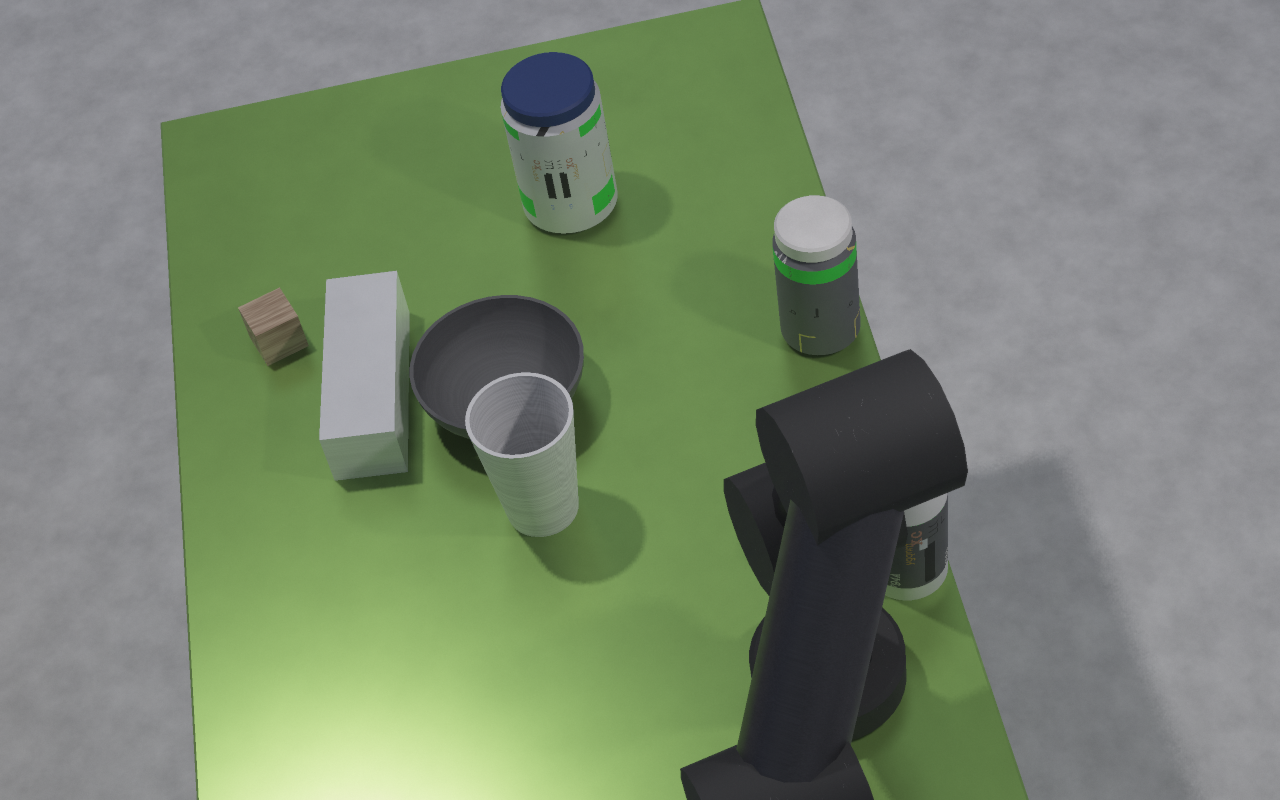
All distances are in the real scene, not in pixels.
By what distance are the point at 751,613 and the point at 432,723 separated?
0.234 metres

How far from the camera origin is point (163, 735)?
2385mm

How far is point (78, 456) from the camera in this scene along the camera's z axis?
2.654m

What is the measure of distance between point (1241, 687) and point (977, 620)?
287mm

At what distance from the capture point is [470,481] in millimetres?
1601

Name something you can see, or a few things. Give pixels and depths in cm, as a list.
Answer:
- jar [816,275]: 156.0 cm

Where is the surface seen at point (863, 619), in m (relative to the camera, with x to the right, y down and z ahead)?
(0.119, 0.117, 1.137)

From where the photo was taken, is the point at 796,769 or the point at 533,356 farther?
the point at 533,356

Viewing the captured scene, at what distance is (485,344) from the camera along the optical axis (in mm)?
1666

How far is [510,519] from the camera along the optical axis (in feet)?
5.119

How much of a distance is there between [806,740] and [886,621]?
308 millimetres

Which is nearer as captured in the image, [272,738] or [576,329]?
[272,738]

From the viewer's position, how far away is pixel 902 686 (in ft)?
4.692

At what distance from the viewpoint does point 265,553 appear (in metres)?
1.581

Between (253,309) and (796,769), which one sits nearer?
(796,769)

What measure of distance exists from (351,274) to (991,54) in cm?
141.6

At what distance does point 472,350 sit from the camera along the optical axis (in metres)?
1.664

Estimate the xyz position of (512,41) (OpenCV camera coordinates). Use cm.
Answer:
(-18.2, -51.0, 304.4)
